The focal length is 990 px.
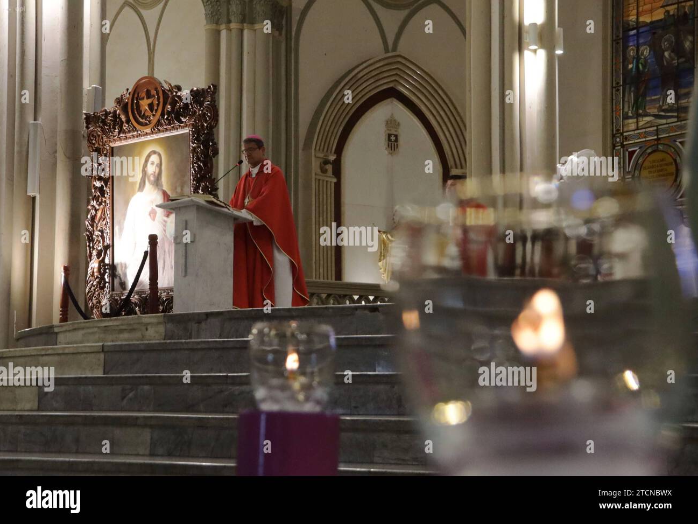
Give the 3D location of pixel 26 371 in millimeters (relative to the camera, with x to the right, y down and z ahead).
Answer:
(-2205, 751, 6757)

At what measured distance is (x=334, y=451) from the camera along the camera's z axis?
66 centimetres

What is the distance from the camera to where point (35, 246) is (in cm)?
1004

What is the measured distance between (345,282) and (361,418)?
30.4 ft

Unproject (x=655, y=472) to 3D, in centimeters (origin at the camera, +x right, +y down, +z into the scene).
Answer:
(16, 11, 52)

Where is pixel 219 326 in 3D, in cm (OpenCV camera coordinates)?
(-86, 43, 656)

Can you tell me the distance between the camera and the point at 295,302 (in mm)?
8398

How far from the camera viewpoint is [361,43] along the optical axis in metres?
15.7

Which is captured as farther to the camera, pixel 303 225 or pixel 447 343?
pixel 303 225

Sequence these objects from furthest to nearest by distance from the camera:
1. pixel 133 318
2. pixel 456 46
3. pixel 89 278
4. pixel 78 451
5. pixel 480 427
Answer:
pixel 456 46
pixel 89 278
pixel 133 318
pixel 78 451
pixel 480 427

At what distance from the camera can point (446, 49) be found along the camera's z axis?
16.6 meters

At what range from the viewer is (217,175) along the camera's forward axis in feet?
45.0

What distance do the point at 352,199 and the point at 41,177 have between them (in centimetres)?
646

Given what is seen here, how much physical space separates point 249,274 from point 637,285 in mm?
7744

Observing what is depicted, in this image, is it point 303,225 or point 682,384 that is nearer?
point 682,384

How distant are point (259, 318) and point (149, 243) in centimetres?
406

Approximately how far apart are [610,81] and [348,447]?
10513 millimetres

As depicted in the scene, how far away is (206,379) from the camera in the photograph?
17.0ft

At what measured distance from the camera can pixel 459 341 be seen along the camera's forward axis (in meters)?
0.48

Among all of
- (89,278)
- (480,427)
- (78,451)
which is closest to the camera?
(480,427)

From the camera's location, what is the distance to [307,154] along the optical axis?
1484 centimetres

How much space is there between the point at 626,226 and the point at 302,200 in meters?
14.3
